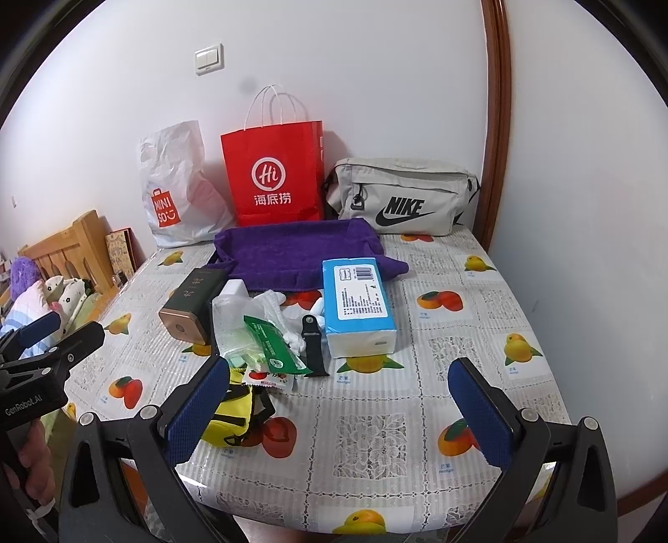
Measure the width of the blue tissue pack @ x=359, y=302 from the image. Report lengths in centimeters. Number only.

8.8

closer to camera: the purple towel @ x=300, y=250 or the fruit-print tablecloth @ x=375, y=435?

fruit-print tablecloth

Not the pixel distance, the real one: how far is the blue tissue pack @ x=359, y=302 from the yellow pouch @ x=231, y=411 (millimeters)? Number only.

216

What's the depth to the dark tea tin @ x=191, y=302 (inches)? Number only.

13.6

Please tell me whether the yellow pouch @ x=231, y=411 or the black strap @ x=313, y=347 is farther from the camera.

black strap

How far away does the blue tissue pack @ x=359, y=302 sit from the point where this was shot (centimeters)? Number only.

34.5

